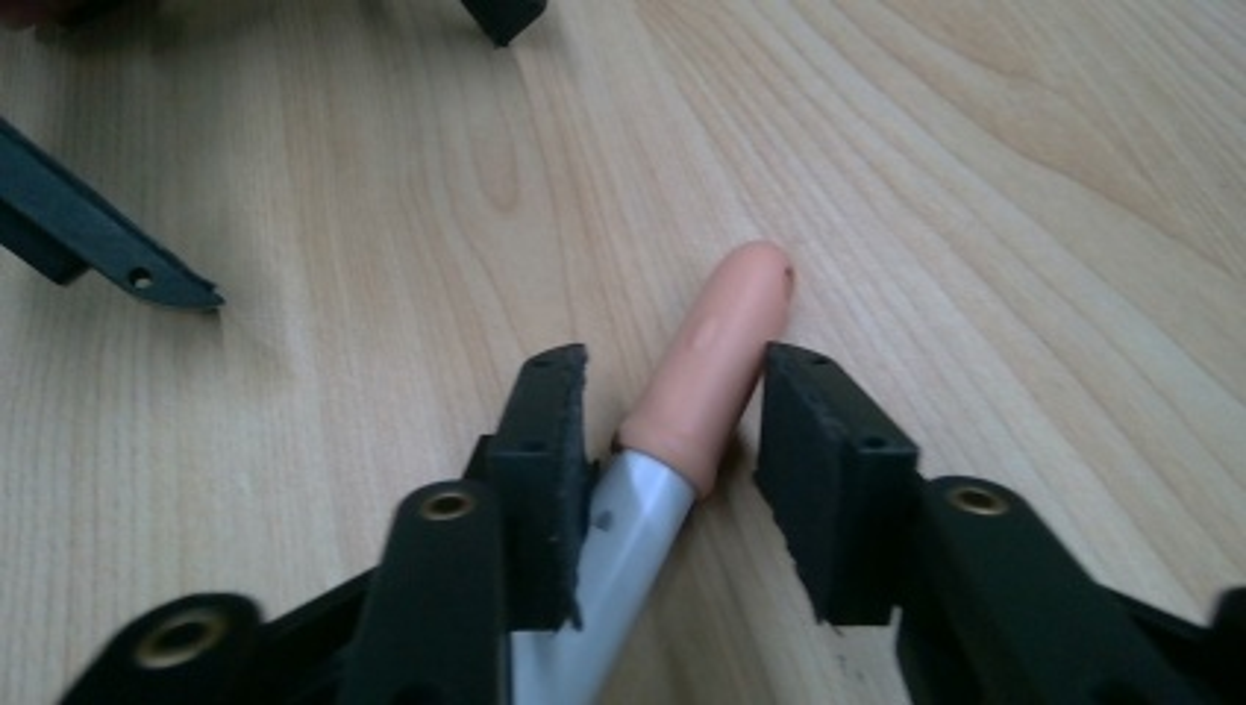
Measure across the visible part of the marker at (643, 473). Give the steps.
Actual size: about 1.2 cm
Edges: (616, 459), (695, 499)
Size in pixels = sqrt((695 - 616)^2 + (499 - 459)^2) = 89 px
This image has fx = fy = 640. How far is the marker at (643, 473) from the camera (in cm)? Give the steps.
Distance from the camera = focal length * actual size / size in pixels = 640 * 1.2 / 89 = 8.6 cm
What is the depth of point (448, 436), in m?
0.113
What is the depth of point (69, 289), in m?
0.127
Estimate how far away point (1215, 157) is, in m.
0.140
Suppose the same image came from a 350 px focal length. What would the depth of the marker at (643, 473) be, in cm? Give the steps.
Distance from the camera = focal length * actual size / size in pixels = 350 * 1.2 / 89 = 4.7 cm
